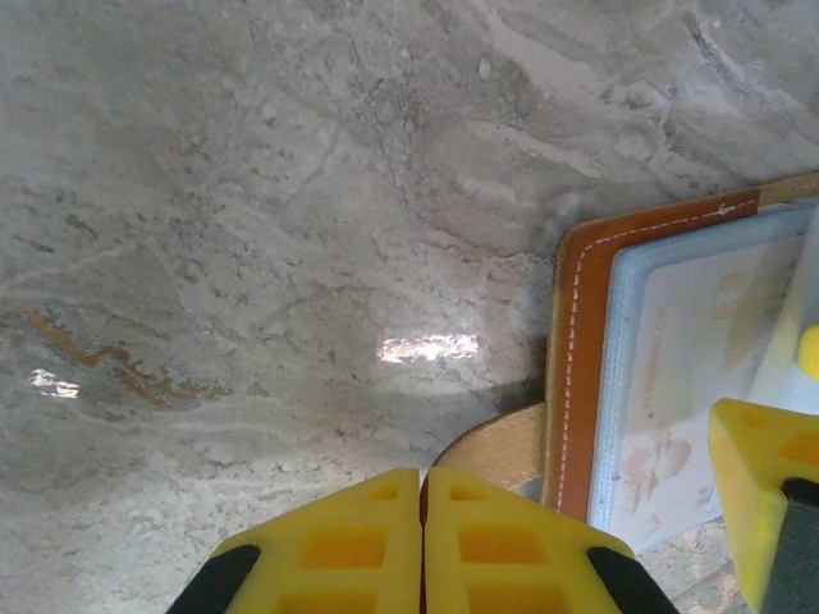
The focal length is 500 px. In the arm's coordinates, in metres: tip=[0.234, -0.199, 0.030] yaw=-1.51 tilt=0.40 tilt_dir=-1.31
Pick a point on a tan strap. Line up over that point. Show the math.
Tan strap: pixel (504, 448)
Where the gripper would land: (388, 438)
Gap right in the image ≈ 0.027 m
Gap up in the image ≈ -0.007 m
Image right, in the arm's axes = (cos(yaw), sin(yaw)) = (cos(-1.51), sin(-1.51)) = (0.061, -0.998)
Image up, in the arm's axes = (-sin(yaw), cos(yaw)) = (0.998, 0.061)
Move = gap right × image right + gap up × image up = 0.027 × (0.061, -0.998) + (-0.007) × (0.998, 0.061) = (-0.005, -0.027) m
Goal = tip + move = (0.234, -0.199) + (-0.005, -0.027) = (0.229, -0.226) m
Length of the move = √((-0.005)² + (-0.027)²) = 0.027 m
Lined up before moving (within 0.02 m)? 0.027 ≥ 0.02, so no
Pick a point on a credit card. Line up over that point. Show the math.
Credit card: pixel (691, 372)
Where the gripper would land: (388, 438)
Gap right in the image ≈ 0.075 m
Gap up in the image ≈ 0.006 m
Image right, in the arm's axes = (cos(yaw), sin(yaw)) = (cos(-1.51), sin(-1.51)) = (0.061, -0.998)
Image up, in the arm's axes = (-sin(yaw), cos(yaw)) = (0.998, 0.061)
Move = gap right × image right + gap up × image up = 0.075 × (0.061, -0.998) + 0.006 × (0.998, 0.061) = (0.011, -0.074) m
Goal = tip + move = (0.234, -0.199) + (0.011, -0.074) = (0.245, -0.273) m
Length of the move = √(0.011² + (-0.074)²) = 0.075 m
Lined up before moving (within 0.02 m)? 0.075 ≥ 0.02, so no
